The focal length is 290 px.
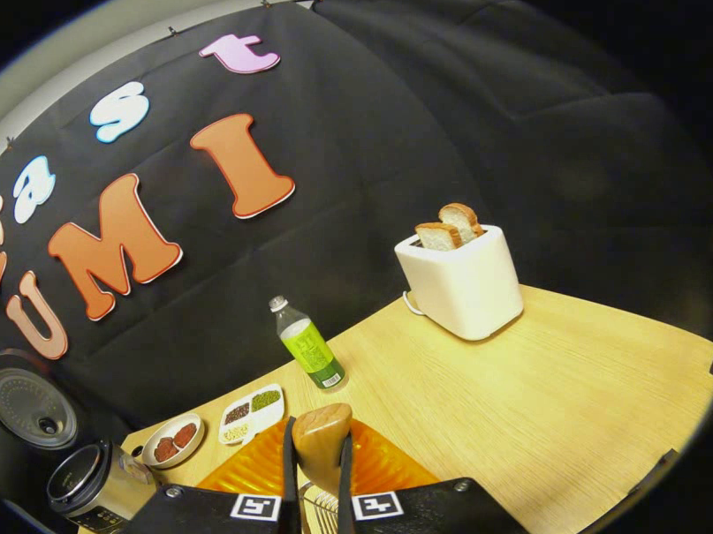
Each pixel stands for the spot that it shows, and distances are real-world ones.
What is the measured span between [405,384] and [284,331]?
21.6cm

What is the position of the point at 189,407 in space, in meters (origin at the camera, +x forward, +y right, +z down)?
(0.622, -0.477, 0.464)

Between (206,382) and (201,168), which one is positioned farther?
(206,382)

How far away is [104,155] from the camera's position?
0.469 metres

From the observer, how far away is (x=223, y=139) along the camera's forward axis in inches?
22.57

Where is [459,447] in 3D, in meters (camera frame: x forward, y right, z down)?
(0.233, 0.123, 0.215)

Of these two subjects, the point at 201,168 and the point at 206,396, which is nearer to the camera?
the point at 201,168

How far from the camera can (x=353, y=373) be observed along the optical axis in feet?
1.582

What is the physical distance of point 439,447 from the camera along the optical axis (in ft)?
0.810

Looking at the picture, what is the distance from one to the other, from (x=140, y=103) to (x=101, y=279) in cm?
57.1

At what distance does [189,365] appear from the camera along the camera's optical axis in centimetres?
61.3

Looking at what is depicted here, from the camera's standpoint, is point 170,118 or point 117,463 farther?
point 170,118

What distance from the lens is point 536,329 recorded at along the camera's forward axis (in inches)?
14.12

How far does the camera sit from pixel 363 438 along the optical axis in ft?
0.350

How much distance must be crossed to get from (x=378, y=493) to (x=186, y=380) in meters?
0.776

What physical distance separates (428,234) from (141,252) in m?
0.637

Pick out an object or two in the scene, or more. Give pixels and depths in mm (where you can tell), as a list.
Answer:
- chopstick holder [321,509]
- wooden spoon [321,441]: 98 mm

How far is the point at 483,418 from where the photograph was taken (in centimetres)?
25.9
